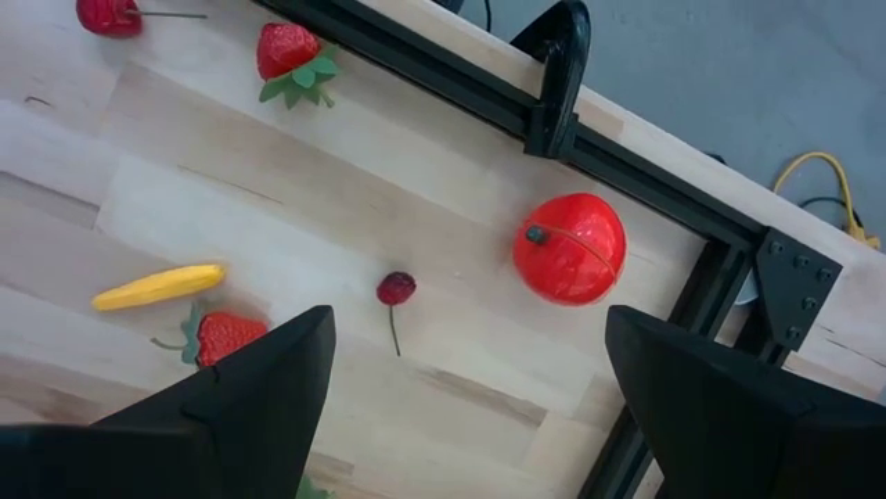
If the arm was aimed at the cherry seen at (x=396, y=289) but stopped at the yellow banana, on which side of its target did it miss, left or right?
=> left
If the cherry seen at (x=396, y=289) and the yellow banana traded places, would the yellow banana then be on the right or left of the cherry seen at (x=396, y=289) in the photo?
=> right
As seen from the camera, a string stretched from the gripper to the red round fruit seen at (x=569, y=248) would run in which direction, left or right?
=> right
